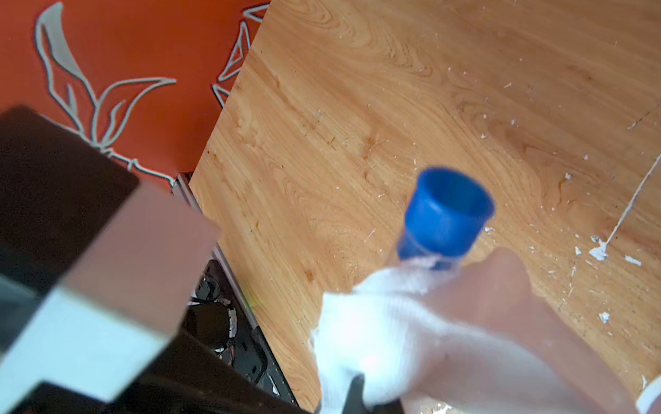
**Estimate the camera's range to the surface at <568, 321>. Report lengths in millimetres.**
256 mm

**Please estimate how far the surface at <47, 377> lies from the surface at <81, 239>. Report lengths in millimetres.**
29 mm

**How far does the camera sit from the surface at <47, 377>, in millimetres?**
78 mm

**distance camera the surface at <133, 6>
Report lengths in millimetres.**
552 mm

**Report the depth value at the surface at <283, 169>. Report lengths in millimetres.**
519 mm

